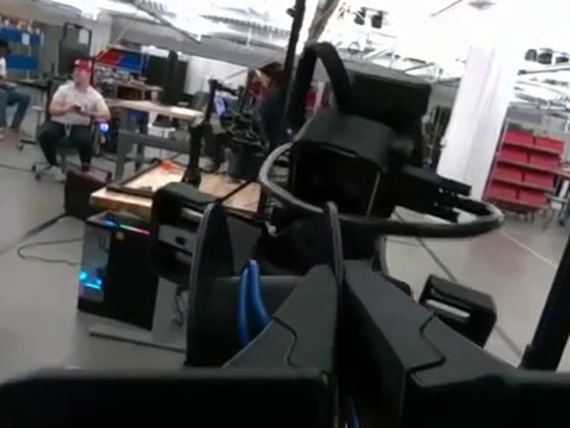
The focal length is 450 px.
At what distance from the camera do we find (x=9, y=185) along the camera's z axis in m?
4.280

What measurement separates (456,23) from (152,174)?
4306mm

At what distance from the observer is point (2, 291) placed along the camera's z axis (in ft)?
8.327

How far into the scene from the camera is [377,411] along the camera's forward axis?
0.252 feet

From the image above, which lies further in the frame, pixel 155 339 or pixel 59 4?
pixel 59 4

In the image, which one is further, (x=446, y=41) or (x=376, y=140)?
(x=446, y=41)

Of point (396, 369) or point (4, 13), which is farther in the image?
point (4, 13)

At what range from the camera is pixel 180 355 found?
7.529ft

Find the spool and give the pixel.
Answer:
[213, 283]

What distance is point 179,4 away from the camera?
17.046 ft

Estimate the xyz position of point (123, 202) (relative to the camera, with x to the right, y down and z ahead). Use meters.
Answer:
(-0.727, -0.055, 2.058)

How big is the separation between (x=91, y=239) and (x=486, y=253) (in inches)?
169.82

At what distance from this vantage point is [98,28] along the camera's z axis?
204.33 inches

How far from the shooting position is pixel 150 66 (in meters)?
5.346

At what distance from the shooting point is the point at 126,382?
36 mm

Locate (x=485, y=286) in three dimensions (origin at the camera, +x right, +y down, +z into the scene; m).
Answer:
(1.833, 0.655, 4.091)

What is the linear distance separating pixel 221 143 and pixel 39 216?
1729mm

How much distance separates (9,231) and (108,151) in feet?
4.745
